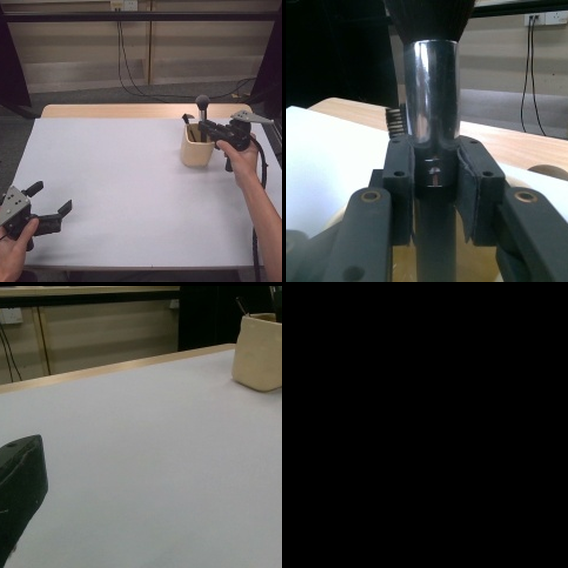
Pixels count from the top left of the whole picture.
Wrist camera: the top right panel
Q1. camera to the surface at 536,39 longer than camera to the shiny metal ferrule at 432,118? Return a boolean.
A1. True

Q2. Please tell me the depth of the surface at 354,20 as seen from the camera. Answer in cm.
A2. Approximately 125.1 centimetres.

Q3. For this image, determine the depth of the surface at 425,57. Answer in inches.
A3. Approximately 3.2 inches.

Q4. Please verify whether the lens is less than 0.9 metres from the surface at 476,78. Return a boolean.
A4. False

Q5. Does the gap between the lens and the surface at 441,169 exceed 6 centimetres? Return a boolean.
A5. True

